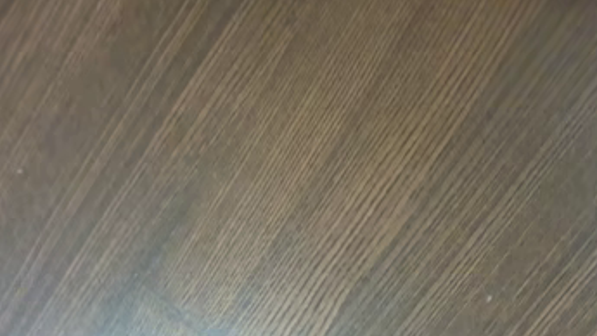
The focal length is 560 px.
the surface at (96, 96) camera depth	34 centimetres
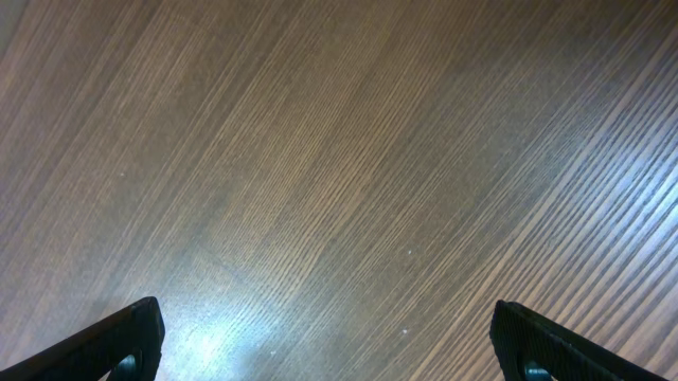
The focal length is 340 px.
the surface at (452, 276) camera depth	28 centimetres
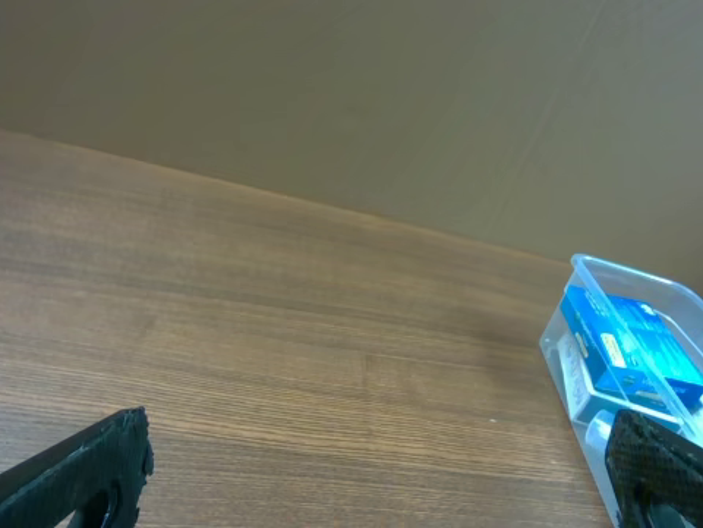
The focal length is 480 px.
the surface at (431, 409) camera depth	35 centimetres
